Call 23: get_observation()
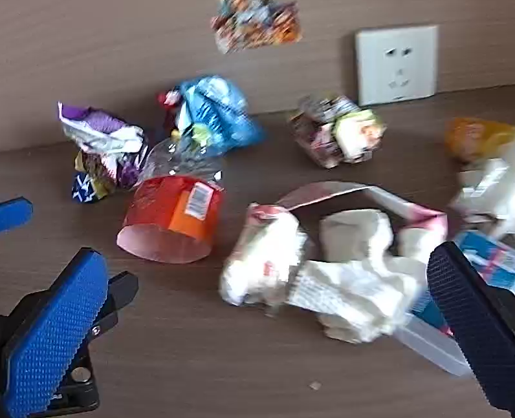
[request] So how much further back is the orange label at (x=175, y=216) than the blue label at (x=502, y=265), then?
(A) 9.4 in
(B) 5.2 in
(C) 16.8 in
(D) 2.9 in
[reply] (D) 2.9 in
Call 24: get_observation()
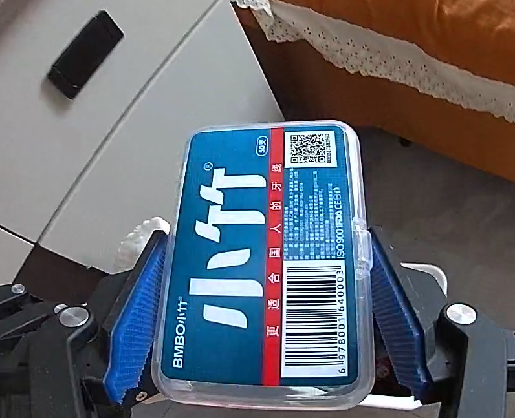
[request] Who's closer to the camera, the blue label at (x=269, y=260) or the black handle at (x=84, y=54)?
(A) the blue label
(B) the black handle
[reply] (A) the blue label
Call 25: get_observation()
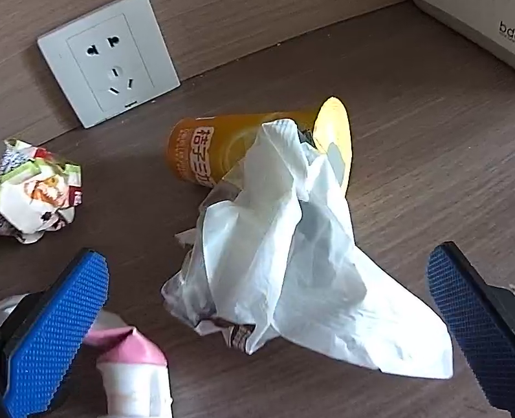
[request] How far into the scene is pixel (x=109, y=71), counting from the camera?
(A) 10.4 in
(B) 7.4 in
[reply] (A) 10.4 in
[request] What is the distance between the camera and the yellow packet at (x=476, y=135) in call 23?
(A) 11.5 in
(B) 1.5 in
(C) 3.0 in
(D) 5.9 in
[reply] (A) 11.5 in
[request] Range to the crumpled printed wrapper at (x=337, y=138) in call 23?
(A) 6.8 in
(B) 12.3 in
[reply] (B) 12.3 in
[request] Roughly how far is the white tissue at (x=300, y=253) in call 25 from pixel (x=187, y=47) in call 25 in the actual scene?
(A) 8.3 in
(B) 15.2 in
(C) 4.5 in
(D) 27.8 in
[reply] (A) 8.3 in
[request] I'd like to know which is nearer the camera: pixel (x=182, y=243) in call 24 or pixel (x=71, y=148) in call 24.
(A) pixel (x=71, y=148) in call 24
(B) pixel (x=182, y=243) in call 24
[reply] (B) pixel (x=182, y=243) in call 24
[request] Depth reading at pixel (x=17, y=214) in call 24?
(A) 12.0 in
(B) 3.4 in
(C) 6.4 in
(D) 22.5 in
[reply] (A) 12.0 in
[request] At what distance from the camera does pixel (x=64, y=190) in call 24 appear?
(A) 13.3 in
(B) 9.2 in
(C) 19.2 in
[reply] (A) 13.3 in
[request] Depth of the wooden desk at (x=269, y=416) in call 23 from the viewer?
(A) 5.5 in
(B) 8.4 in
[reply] (B) 8.4 in
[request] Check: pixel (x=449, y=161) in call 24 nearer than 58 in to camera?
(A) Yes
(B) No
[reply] (A) Yes
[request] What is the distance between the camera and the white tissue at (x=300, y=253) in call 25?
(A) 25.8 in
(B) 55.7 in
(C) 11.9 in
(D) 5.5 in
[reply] (D) 5.5 in
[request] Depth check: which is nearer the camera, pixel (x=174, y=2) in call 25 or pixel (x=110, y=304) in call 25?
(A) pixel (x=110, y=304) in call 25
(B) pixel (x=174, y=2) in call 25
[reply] (A) pixel (x=110, y=304) in call 25
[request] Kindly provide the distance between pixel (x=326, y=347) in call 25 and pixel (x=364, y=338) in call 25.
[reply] 0.5 in
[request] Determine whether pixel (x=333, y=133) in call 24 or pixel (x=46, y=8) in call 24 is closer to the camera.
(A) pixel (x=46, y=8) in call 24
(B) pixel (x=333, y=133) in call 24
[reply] (B) pixel (x=333, y=133) in call 24
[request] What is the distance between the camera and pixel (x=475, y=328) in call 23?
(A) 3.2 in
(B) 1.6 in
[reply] (A) 3.2 in
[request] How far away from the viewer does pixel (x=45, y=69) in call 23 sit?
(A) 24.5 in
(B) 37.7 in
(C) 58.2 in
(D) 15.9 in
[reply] (D) 15.9 in
